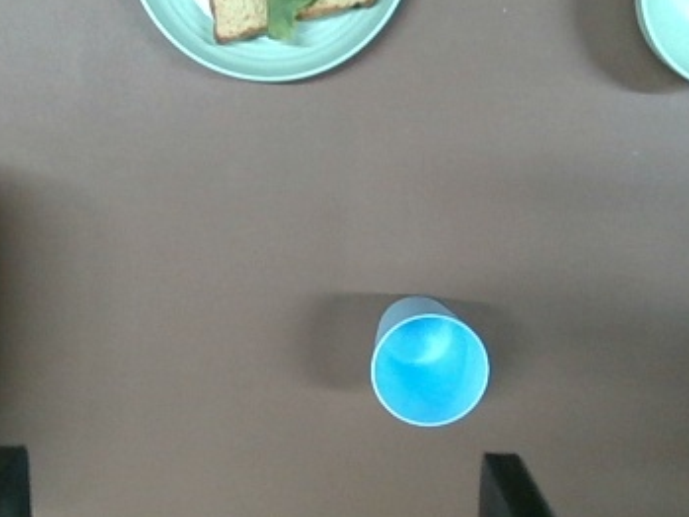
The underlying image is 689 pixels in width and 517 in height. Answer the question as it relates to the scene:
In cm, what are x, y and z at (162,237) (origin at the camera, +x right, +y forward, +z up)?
(-13.8, 57.4, 1.6)

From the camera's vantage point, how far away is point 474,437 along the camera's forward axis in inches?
24.17

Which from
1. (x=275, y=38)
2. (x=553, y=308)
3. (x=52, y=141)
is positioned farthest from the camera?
(x=553, y=308)

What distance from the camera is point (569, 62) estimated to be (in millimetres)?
550

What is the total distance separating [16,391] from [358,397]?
0.270 meters

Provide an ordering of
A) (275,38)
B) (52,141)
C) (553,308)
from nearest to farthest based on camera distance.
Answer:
(275,38)
(52,141)
(553,308)

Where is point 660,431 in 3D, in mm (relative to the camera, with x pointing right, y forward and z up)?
(244, 615, -133)

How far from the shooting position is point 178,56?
544 millimetres

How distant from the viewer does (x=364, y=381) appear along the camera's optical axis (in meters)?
0.603

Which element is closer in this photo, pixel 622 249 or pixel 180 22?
pixel 180 22

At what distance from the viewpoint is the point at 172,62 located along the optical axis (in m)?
0.545

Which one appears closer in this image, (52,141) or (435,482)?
(52,141)

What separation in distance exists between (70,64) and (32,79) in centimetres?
3.1

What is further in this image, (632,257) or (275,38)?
(632,257)

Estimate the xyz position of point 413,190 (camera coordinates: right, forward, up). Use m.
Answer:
(0.051, 0.569, 0.051)

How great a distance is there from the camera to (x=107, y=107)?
551 mm

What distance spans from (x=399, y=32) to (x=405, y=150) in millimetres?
86

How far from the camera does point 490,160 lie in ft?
1.855

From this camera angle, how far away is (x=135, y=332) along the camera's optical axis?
1.938ft

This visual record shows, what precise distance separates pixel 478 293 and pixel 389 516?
0.195 metres

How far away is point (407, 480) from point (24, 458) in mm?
500

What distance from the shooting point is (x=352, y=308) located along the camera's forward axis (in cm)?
58.9

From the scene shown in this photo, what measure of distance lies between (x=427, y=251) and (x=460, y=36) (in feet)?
0.523
